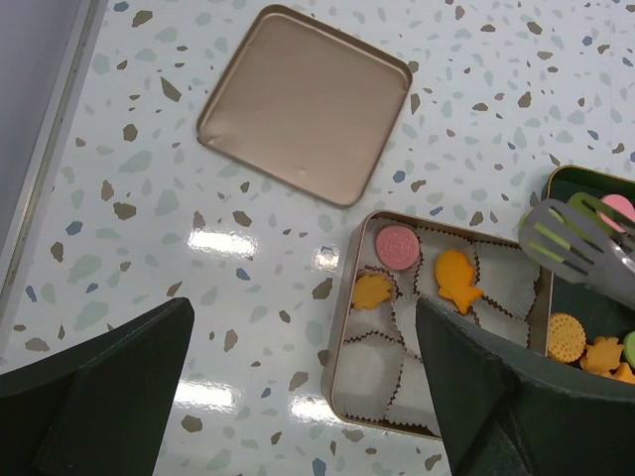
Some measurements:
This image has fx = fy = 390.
To line up the gripper with the pink cookie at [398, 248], which way, left or right, should the pink cookie be moved in the camera's view?
left

Which sideways error, right or left from the camera's view, does the pink cookie have when the gripper is the reference?
right

